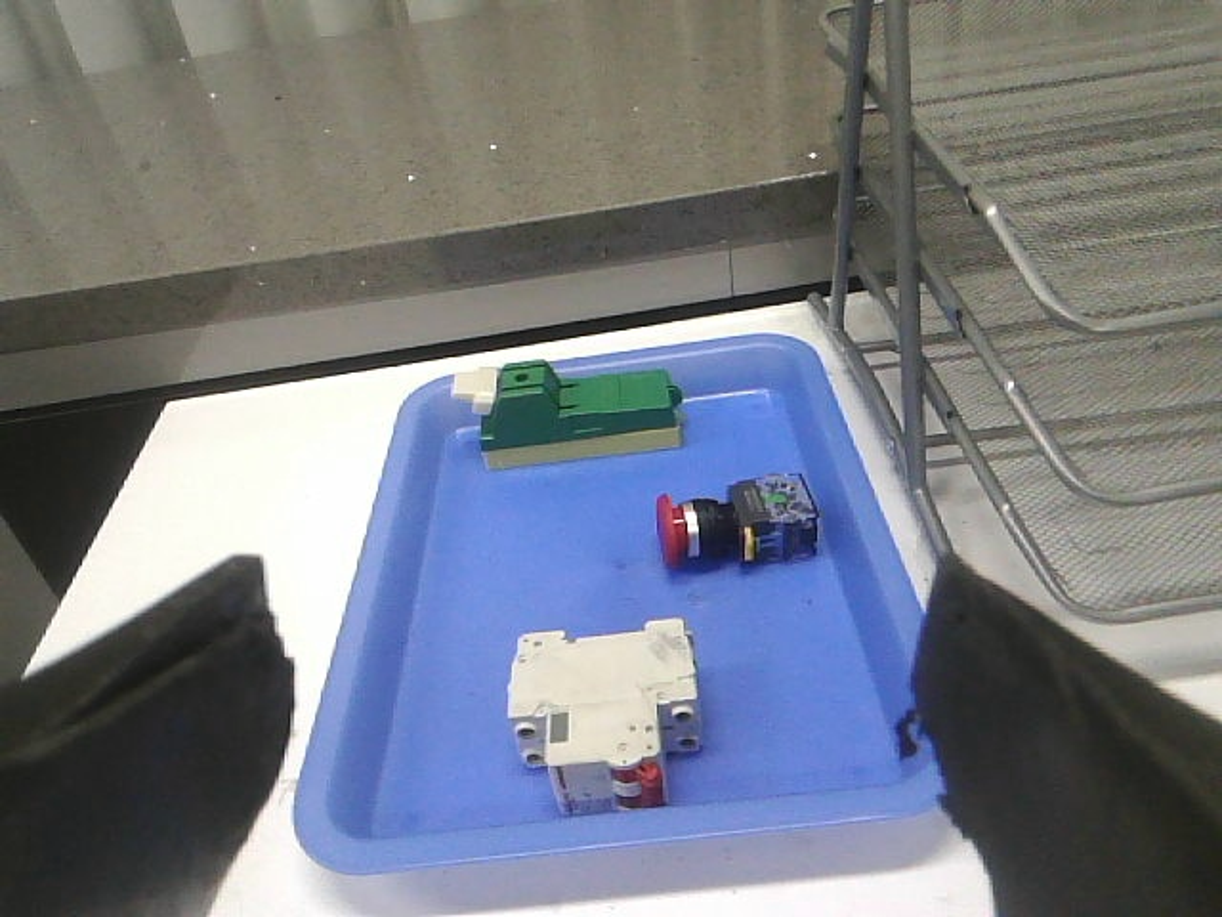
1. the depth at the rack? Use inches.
~17.4 inches.
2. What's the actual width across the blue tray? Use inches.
~10.0 inches.
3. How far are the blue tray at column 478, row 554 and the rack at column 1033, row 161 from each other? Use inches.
~13.2 inches.
